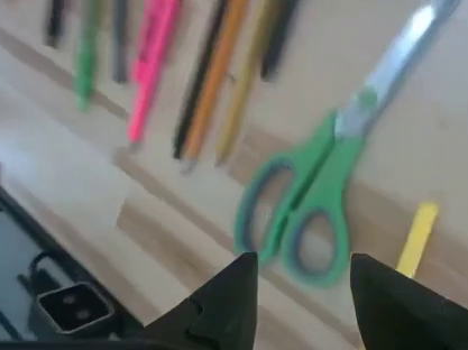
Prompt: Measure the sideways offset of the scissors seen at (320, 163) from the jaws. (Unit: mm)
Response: 17 millimeters to the right

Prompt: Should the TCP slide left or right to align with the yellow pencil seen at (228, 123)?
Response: left

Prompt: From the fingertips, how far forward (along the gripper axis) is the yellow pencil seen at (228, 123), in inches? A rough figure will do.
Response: approximately 6 inches

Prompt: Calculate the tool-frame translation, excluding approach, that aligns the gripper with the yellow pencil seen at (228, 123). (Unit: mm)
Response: 39 millimeters to the left, 21 millimeters up

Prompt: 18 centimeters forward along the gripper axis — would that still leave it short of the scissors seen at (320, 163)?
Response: no

